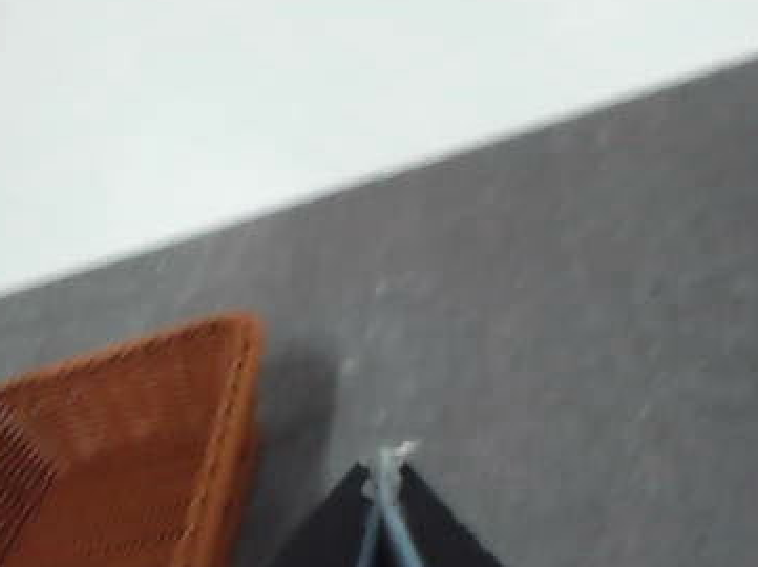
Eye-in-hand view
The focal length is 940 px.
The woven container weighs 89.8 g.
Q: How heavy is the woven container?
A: The woven container weighs 89.8 g.
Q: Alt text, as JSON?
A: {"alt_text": "Blurry view of an orange-brown woven basket on a grey surface, with a dark gripper at the bottom edge"}
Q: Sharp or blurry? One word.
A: Blurry
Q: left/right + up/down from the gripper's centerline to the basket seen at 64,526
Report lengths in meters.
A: 0.18 m left; 0.23 m down
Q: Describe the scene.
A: An orange-brown woven basket sits at the lower left on a mottled grey surface, partly cut off by the frame. A plain white area fills the top, and the dark tips of a gripper show at the bottom edge.
